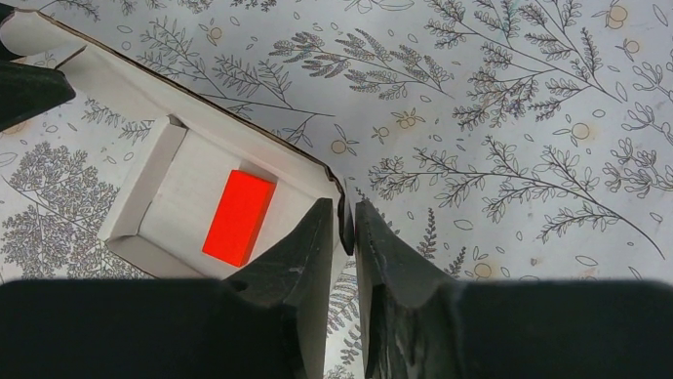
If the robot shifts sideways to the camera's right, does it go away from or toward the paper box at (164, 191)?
away from

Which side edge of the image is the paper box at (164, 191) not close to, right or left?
right

